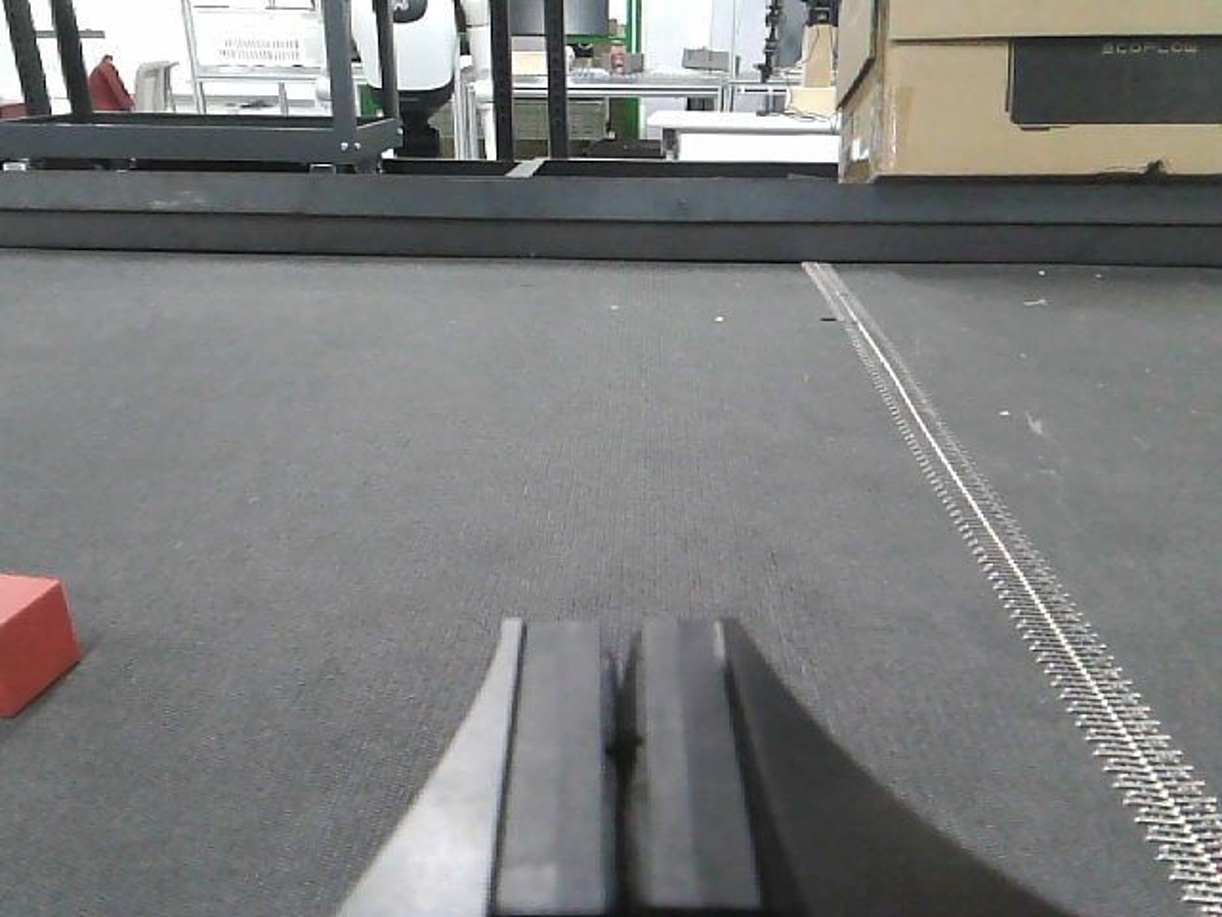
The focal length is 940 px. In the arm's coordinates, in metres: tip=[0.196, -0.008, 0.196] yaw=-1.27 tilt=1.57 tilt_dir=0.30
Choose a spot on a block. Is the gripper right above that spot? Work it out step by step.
Block: at (33, 640)
Spot straight below the gripper: (611, 660)
Offset right in the image ≈ -0.201 m
Offset up in the image ≈ 0.178 m
Image right, in the arm's axes = (cos(yaw), sin(yaw)) = (cos(-1.27), sin(-1.27)) = (0.296, -0.955)
Image up, in the arm's axes = (-sin(yaw), cos(yaw)) = (0.955, 0.296)
Move = offset right × image right + offset up × image up = -0.201 × (0.296, -0.955) + 0.178 × (0.955, 0.296) = (0.110, 0.245) m
Goal = tip + move = (0.196, -0.008) + (0.110, 0.245) = (0.306, 0.237) m
Length of the move = √(0.110² + 0.245²) = 0.269 m
Lined up (within 0.02 m)? 0.269 ≥ 0.02, so no
